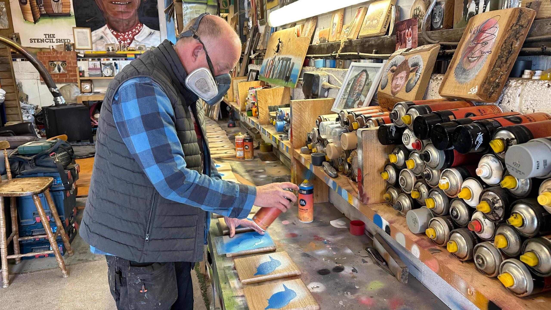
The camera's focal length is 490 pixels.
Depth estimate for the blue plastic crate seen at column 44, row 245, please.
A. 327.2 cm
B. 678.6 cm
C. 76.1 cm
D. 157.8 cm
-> A.
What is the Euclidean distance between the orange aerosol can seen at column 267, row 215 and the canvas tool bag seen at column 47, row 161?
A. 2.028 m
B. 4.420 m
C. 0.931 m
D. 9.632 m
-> A.
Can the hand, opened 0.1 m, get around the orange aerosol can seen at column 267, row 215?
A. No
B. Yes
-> B.
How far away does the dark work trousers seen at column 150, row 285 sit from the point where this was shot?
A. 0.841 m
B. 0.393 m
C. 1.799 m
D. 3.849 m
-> C.
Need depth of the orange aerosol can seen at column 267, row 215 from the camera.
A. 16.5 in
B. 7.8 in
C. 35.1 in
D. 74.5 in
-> D.
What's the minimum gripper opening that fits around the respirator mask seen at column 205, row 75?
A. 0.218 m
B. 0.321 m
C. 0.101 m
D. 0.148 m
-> D.
